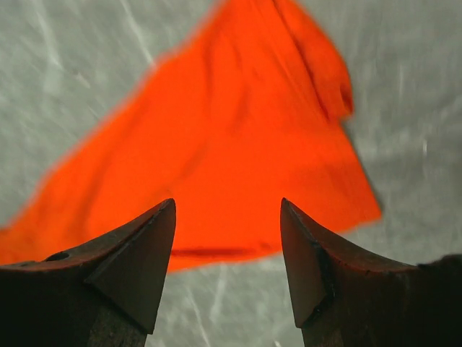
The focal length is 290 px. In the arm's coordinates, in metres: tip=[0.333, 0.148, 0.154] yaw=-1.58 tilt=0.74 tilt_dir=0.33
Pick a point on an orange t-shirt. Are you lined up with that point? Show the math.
Orange t-shirt: pixel (228, 130)
Where the gripper would land if lowered vertically: (274, 165)
Offset right in the picture ≈ -0.047 m
Offset up in the picture ≈ 0.034 m
Picture right, in the arm's axes = (cos(yaw), sin(yaw)) = (cos(-1.58), sin(-1.58)) = (-0.009, -1.000)
Picture up, in the arm's axes = (-sin(yaw), cos(yaw)) = (1.000, -0.009)
Move = offset right * picture right + offset up * picture up = -0.047 * (-0.009, -1.000) + 0.034 * (1.000, -0.009) = (0.034, 0.047) m
Target = tip + move = (0.333, 0.148) + (0.034, 0.047) = (0.367, 0.195) m
Distance to move = sqrt(0.034^2 + 0.047^2) = 0.058 m
Lined up (within 0.02 m)? 0.058 >= 0.02, so no
